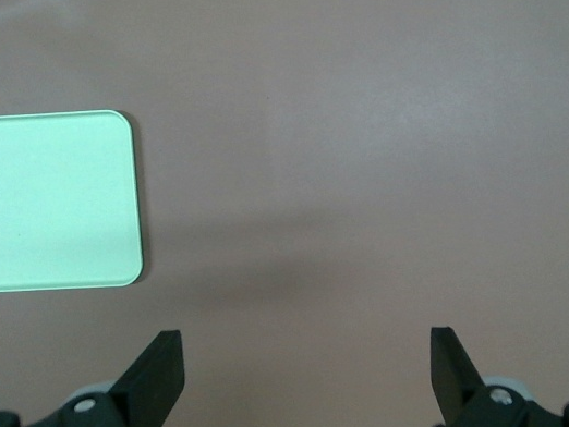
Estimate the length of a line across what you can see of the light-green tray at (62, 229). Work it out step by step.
Physical size ≈ 26.7 cm
Opposite edges: (54, 114), (63, 288)
Size in the image = √((63 − 54)² + (288 − 114)²) = 174 px
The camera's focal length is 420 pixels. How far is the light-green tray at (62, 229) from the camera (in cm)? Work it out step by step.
Depth = focal length × physical size ÷ size in the image = 420 × 26.7 ÷ 174 = 64.4 cm
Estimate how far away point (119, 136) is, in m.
0.628
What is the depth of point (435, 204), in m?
0.629
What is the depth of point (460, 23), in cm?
60.9
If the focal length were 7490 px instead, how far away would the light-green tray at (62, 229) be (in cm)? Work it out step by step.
Depth = focal length × physical size ÷ size in the image = 7490 × 26.7 ÷ 174 = 1149.3 cm
